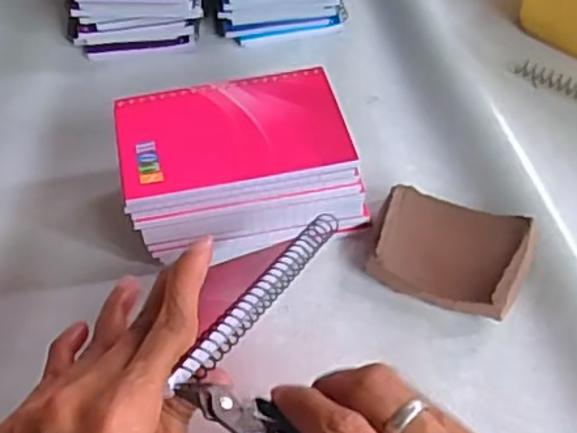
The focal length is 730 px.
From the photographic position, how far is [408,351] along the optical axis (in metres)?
0.417

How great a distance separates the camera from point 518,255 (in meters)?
0.425

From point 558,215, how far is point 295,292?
6.63 inches

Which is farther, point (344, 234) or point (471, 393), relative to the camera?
point (344, 234)

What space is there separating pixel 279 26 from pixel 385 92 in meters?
0.104

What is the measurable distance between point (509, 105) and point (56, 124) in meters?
0.322

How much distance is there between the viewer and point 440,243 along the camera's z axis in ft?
1.436

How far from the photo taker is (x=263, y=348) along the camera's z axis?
0.420 m

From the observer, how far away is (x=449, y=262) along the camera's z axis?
0.429 meters

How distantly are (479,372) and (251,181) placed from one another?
16.4cm

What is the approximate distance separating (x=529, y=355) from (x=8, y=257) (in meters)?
0.315

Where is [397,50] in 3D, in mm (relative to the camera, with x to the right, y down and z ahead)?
(81, -125, 554)

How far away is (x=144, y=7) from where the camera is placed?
1.712 feet

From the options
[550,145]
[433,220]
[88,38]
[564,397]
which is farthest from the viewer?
[88,38]

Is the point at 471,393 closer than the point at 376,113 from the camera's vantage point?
Yes

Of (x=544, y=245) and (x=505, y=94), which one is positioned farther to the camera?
(x=505, y=94)

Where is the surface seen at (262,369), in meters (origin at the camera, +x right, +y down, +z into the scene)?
(-0.015, 0.086, 0.412)

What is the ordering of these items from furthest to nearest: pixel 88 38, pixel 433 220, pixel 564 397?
pixel 88 38
pixel 433 220
pixel 564 397

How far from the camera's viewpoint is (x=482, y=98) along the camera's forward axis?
520 mm

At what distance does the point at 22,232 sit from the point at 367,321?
0.225m

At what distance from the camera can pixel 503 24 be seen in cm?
57.2

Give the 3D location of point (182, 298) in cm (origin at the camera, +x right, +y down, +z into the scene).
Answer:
(-4.1, 3.2, 28.2)

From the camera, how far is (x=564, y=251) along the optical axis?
447 mm
